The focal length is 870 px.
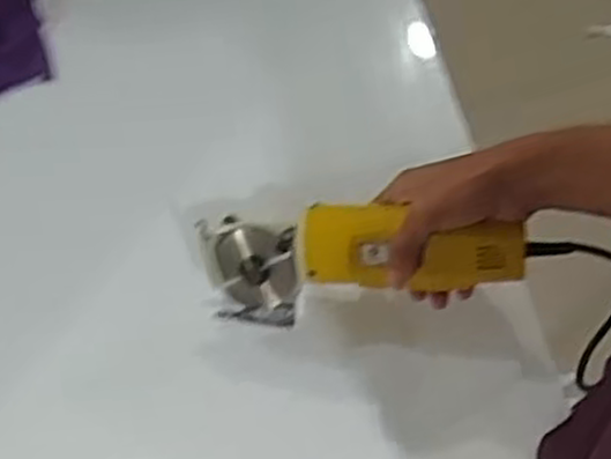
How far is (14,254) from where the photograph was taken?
0.747 metres

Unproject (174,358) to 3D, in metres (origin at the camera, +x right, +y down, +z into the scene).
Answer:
(-0.103, 0.104, 0.692)

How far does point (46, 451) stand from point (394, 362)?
0.274 metres

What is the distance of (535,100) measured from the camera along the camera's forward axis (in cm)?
172.8

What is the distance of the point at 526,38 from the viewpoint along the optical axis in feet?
5.729

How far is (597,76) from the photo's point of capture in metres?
1.757

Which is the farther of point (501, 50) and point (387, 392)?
point (501, 50)

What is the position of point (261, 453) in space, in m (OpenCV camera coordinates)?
(-0.034, 0.174, 0.664)

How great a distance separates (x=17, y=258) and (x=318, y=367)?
0.891ft

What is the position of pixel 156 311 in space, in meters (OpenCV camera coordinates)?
(-0.122, 0.069, 0.722)

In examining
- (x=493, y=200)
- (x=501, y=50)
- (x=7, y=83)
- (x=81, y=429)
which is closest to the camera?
(x=493, y=200)

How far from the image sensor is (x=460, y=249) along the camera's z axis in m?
0.622

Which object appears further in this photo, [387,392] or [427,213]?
[387,392]

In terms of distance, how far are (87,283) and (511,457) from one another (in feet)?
1.227

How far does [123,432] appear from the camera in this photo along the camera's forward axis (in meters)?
0.663

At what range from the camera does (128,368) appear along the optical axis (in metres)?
0.692

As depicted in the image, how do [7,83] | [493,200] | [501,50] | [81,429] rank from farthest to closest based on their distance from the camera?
1. [501,50]
2. [7,83]
3. [81,429]
4. [493,200]

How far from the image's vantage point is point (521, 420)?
2.138ft

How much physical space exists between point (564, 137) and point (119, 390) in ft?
1.253

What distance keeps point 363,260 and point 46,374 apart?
10.48 inches

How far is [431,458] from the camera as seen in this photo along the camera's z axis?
64.9 centimetres

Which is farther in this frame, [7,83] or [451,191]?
[7,83]

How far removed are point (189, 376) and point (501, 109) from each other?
1.194 meters
